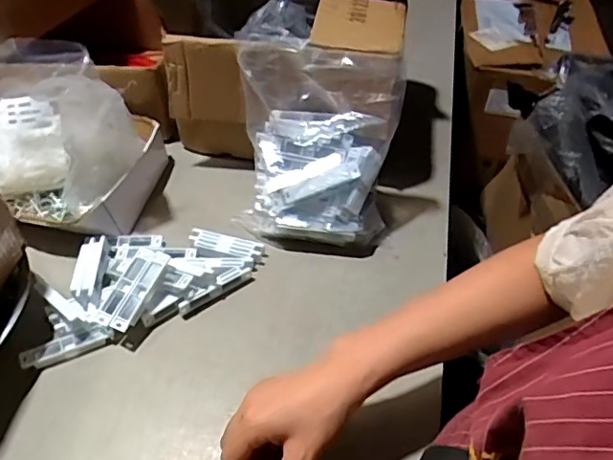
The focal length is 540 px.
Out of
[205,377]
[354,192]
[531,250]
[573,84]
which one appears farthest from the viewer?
[573,84]

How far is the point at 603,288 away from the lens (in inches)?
13.28

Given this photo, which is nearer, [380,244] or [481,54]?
[380,244]

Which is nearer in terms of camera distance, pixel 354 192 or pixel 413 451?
pixel 413 451

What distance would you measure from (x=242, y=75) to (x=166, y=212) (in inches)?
8.23

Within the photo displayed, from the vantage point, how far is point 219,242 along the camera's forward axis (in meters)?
0.662

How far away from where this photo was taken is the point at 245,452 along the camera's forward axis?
0.440 metres

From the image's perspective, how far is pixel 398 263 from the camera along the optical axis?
688mm

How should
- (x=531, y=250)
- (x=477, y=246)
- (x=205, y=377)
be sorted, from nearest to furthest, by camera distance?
(x=531, y=250), (x=205, y=377), (x=477, y=246)

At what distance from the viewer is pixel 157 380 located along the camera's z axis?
0.570 m

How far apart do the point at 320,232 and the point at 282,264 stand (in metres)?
0.061

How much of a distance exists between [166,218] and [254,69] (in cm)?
22.8

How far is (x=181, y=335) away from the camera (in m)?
0.600

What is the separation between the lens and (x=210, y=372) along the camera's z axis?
22.75 inches

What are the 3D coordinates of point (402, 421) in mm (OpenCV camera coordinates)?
(94, 187, 537)

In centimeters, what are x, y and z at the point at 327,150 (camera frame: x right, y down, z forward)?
(2.6, -9.9, 66.9)

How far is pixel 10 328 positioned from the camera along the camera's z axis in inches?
22.10

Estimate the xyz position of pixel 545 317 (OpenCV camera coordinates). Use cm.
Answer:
(20.6, 7.5, 46.9)

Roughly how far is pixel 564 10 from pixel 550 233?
1.004 m

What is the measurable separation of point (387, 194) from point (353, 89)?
17.9 centimetres

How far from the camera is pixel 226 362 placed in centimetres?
58.4

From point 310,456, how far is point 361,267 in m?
0.281

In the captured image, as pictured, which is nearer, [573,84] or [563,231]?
[563,231]
